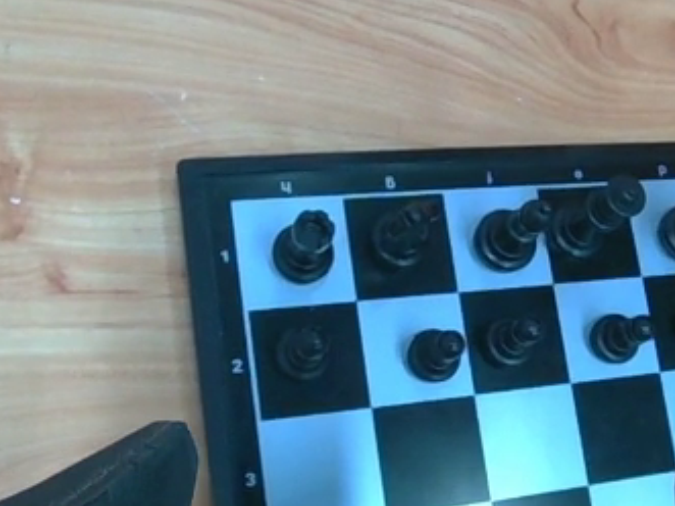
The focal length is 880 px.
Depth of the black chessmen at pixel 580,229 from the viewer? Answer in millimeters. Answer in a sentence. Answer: In camera coordinates, the black chessmen at pixel 580,229 has a depth of 266 millimeters.
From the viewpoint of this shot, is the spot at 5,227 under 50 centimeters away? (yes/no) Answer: Yes
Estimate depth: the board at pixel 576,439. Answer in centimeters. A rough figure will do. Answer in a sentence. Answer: The range from the camera to the board at pixel 576,439 is 26 centimeters.
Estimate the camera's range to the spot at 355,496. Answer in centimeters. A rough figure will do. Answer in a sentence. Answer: The estimated depth of the spot at 355,496 from the camera is 24 centimeters.
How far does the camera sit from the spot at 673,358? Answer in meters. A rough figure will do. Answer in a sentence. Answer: In camera coordinates, the spot at 673,358 has a depth of 0.27 meters.
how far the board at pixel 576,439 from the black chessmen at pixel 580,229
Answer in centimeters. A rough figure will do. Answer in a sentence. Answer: The 3D distance between the board at pixel 576,439 and the black chessmen at pixel 580,229 comes to 6 centimeters.
